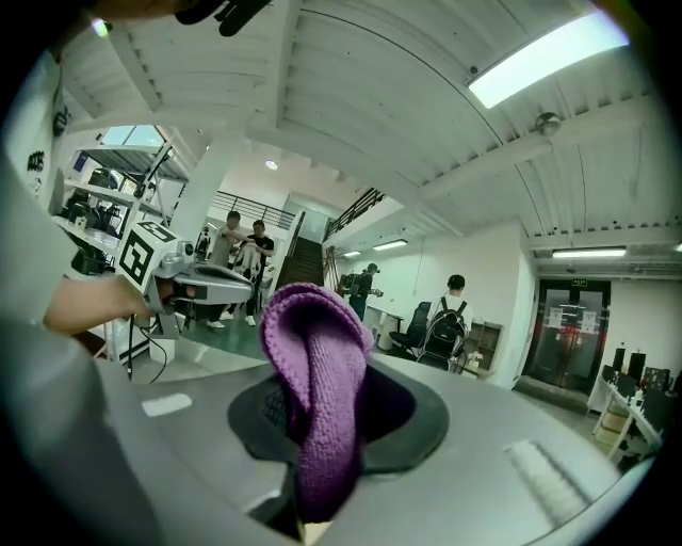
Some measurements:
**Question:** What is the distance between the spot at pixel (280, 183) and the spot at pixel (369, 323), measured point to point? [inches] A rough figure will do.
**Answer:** 264 in

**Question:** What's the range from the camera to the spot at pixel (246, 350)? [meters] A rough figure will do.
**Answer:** 1.58 m

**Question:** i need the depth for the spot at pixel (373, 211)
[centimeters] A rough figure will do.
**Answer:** 308 cm

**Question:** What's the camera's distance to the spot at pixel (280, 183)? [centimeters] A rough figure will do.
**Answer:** 636 cm

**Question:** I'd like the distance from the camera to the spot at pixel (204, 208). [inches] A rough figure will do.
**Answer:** 48 in

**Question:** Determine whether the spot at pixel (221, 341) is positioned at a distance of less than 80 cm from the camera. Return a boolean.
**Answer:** false

